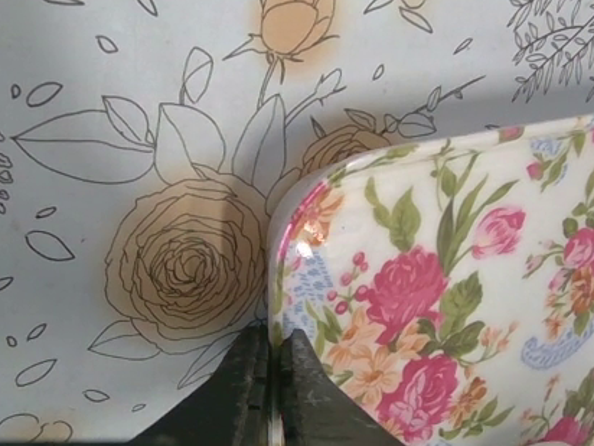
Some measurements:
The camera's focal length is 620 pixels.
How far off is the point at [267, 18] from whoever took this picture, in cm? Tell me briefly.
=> The point at [267, 18] sits about 12.5cm away.
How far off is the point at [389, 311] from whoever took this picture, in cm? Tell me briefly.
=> The point at [389, 311] sits about 16.5cm away.
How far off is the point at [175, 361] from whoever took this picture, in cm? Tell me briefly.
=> The point at [175, 361] sits about 14.0cm away.
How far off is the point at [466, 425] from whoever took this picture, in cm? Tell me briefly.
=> The point at [466, 425] sits about 20.0cm away.
